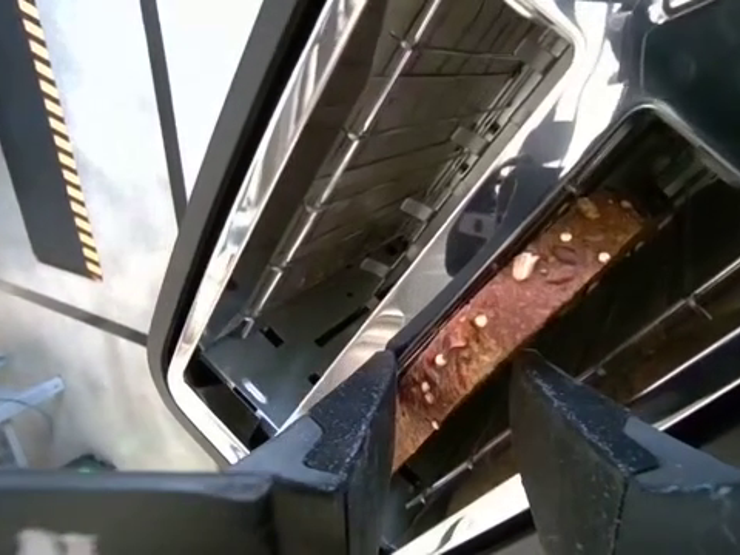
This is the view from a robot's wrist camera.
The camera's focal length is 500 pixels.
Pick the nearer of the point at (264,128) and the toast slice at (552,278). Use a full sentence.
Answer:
Comparing how far the point at (264,128) and the toast slice at (552,278) are from the camera, the nearer is the toast slice at (552,278).
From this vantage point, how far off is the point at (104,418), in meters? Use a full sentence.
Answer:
The point at (104,418) appears at a camera distance of 2.587 m.
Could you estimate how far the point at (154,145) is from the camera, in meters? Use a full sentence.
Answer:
From the viewpoint of this photo, the point at (154,145) is 1.634 m away.
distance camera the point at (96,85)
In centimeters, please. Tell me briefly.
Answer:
The point at (96,85) sits 165.9 cm from the camera.
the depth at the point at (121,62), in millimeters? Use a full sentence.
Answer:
Relative to the camera, the point at (121,62) sits at a depth of 1562 mm.
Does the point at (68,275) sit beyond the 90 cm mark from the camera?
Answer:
yes
